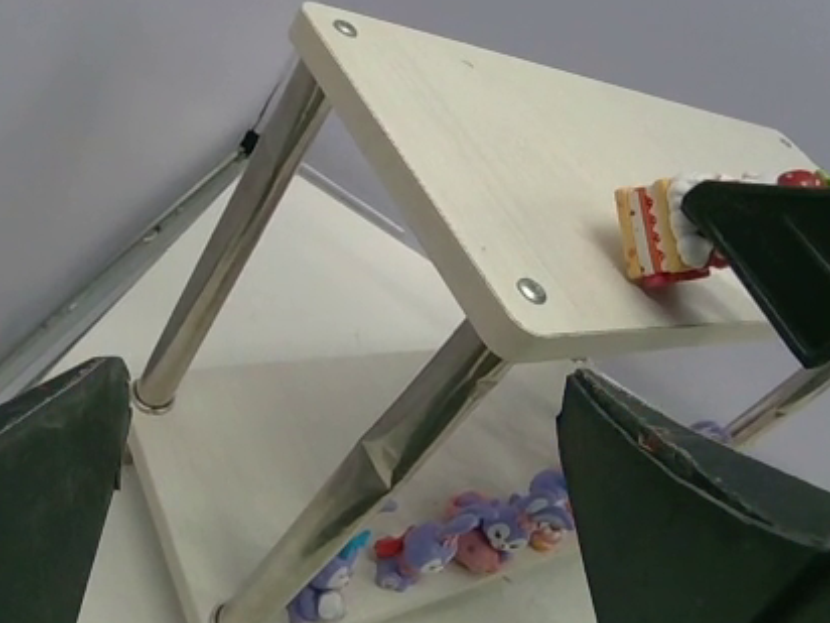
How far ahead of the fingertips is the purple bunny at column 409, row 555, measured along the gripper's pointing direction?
10.2 centimetres
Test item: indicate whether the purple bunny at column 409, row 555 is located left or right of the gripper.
right
